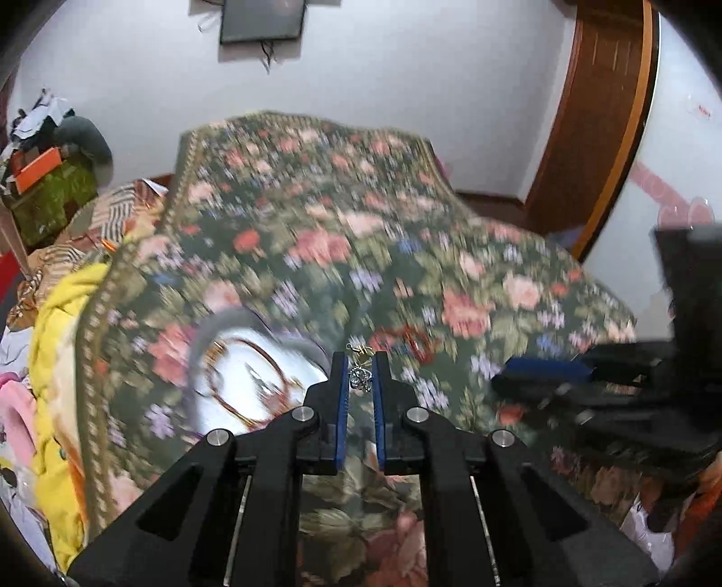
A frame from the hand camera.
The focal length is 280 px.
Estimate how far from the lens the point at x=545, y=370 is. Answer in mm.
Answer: 138
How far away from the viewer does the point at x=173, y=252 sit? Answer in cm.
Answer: 25.7
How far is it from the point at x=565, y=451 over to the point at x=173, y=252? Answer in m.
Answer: 0.420
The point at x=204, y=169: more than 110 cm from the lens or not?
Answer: No.
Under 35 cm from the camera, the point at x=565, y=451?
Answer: Yes.
